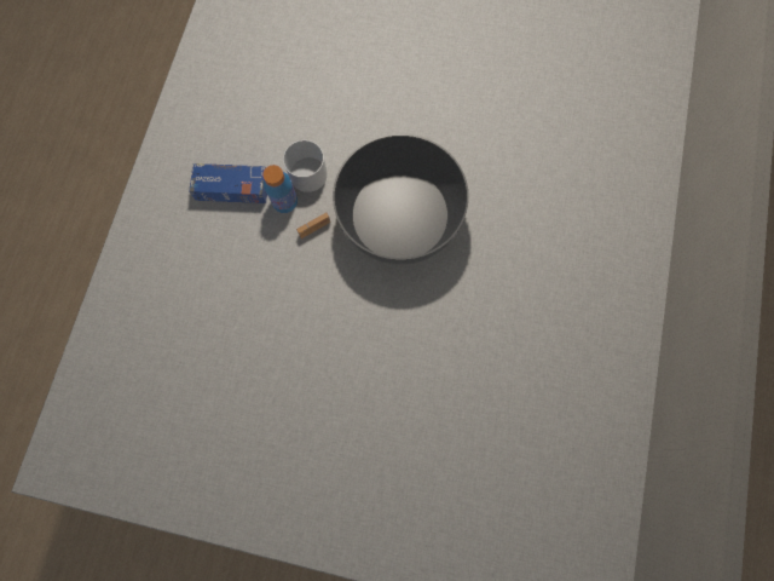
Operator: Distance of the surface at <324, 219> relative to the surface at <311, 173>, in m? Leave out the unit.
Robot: 0.10
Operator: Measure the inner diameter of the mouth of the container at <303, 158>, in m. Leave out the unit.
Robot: 0.06
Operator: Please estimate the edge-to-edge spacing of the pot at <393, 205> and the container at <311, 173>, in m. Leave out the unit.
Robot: 0.04
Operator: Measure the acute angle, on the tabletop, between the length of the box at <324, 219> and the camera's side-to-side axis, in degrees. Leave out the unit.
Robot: 31
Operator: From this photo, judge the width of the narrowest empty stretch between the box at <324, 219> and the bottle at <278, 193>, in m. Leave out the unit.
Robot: 0.04
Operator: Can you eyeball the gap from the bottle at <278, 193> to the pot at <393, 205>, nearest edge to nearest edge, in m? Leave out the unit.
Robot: 0.07
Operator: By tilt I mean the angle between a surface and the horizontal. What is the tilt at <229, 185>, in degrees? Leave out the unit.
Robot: 0
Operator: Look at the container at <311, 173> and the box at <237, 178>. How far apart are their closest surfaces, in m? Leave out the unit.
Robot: 0.03
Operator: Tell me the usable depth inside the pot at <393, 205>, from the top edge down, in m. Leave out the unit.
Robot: 0.08
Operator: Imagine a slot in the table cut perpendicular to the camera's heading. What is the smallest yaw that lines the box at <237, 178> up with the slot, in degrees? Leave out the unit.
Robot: 3
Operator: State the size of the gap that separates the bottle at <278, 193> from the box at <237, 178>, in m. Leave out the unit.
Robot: 0.01
